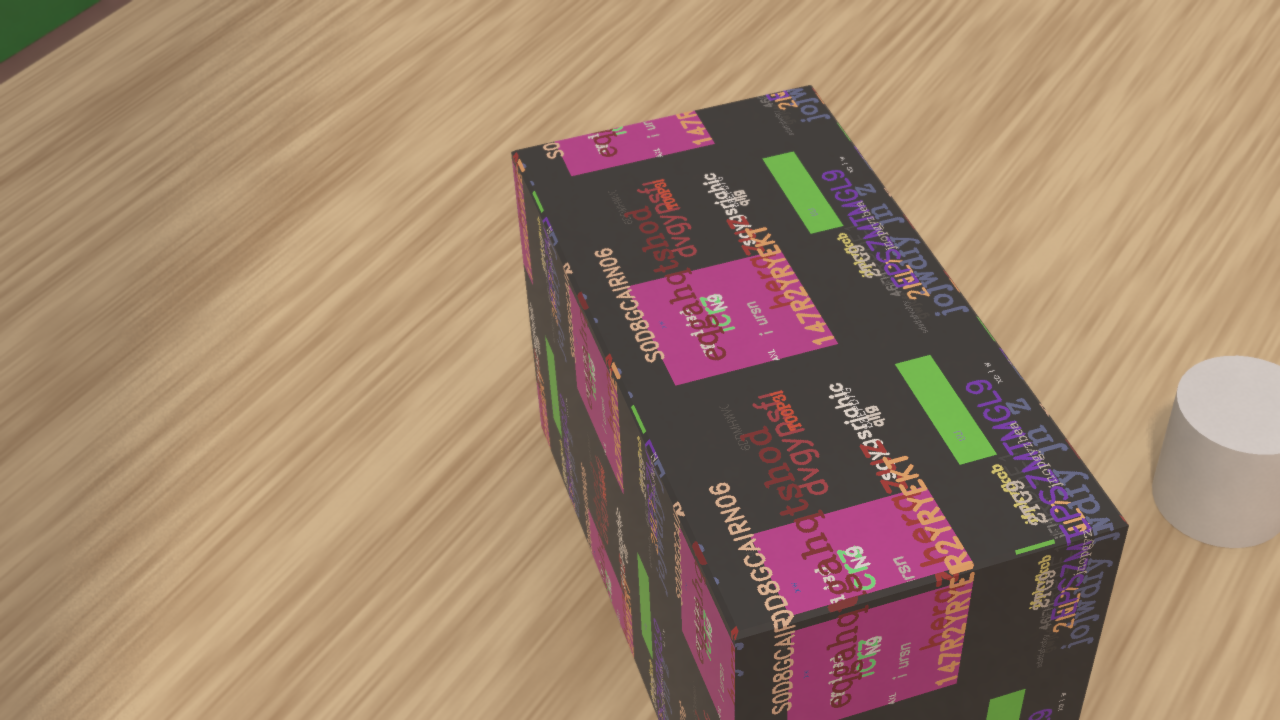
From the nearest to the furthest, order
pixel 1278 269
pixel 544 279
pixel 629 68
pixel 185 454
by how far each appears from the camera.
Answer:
pixel 544 279 → pixel 185 454 → pixel 1278 269 → pixel 629 68

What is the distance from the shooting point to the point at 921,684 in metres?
0.256

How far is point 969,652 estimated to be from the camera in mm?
254

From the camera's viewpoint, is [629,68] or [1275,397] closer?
[1275,397]

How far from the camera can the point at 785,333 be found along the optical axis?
276mm

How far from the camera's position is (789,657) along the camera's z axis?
0.239 metres

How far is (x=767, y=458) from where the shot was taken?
0.256 metres

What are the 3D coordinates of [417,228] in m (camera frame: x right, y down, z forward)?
(-0.057, -0.034, 0.423)

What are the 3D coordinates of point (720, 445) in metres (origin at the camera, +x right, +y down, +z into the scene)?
(0.013, 0.013, 0.258)

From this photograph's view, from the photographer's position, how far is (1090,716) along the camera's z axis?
310 mm

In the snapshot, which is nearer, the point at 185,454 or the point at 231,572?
the point at 231,572

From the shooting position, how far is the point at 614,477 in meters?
0.294

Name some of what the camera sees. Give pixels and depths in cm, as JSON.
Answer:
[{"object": "cap", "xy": [1223, 453], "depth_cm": 32.2}]

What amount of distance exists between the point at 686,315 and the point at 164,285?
0.596 feet

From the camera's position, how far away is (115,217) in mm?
431

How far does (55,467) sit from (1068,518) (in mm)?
229

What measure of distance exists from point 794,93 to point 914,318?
69 mm

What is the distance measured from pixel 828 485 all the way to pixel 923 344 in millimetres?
36
